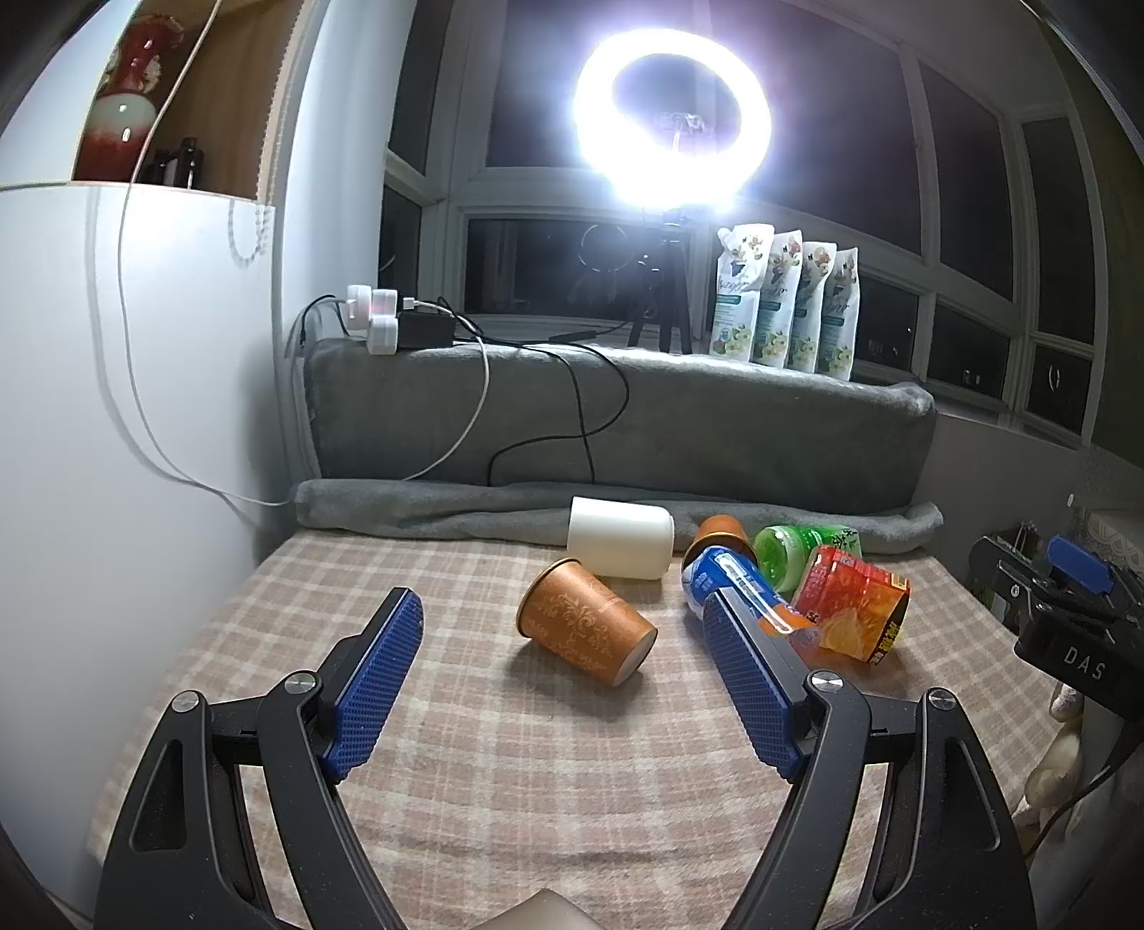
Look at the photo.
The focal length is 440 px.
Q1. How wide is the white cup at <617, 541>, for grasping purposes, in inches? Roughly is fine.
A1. 4 inches.

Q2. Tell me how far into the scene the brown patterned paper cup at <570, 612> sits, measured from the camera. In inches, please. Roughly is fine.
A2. 11 inches.

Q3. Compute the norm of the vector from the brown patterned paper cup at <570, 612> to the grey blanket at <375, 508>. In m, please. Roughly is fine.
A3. 0.27 meters.

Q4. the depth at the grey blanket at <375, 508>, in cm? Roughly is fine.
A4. 45 centimeters.

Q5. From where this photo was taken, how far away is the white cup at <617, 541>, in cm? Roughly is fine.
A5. 39 centimeters.

